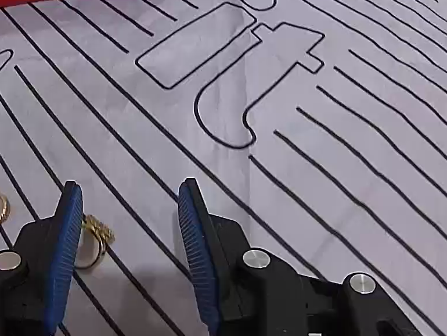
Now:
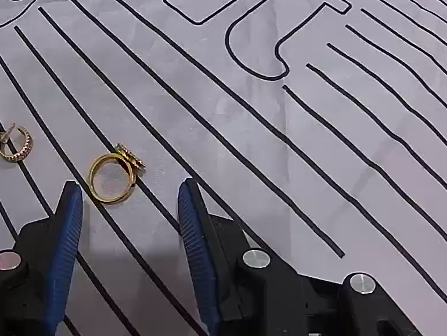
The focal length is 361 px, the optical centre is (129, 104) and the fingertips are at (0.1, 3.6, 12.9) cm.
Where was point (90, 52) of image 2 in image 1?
[63, 116]
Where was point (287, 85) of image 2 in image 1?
[253, 154]
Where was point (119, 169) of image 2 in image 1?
[90, 238]
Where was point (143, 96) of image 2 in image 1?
[113, 164]
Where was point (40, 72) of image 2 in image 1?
[16, 135]
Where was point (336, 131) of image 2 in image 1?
[299, 200]
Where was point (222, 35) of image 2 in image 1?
[191, 101]
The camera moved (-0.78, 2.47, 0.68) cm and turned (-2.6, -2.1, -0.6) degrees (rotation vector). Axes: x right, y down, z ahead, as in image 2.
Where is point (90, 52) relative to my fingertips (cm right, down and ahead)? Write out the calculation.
In image 1: (63, 116)
Lens distortion: small
Without the rotation = (63, 116) rotated by (2.6, 2.1, 0.6) degrees = (77, 99)
Parallax in y = 99 - 52 = 47 px
Pixels from centre = 99 - 104 = -5 px
Depth = (focal length * move down - pixels from centre * move ahead) / parallax = (361 * 2.47 - (-5) * 0.68) / 47 = (891.67 - (-3.4)) / 47 = 895.07 / 47 = 19.0 cm
Right of the camera = (x - centre x) * depth / focal length = (90 - 129) * 19.0 / 361 = -2.1 cm
Down from the camera = (y - centre y) * depth / focal length = (52 - 104) * 19.0 / 361 = -2.7 cm
From the fingertips = (right, down, depth) - fingertips = (-2.1, -2.7, 19.0) - (0.1, 3.6, 12.9) = (-2.2, -6.3, 6.1) cm
Is that point where the fingertips would close? no
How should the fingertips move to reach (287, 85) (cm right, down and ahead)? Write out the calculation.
In image 1: (253, 154)
Lens distortion: too large to triangulate
Depth by eye ~ 15.0 cm
Right of the camera ~ 7.1 cm
Down from the camera ~ -0.8 cm
From the fingertips = (right, down, depth) - fingertips = (7.1, -0.8, 15.0) - (0.1, 3.6, 12.9) = (7.0, -4.4, 2.1) cm
Is that point where the fingertips would close? no
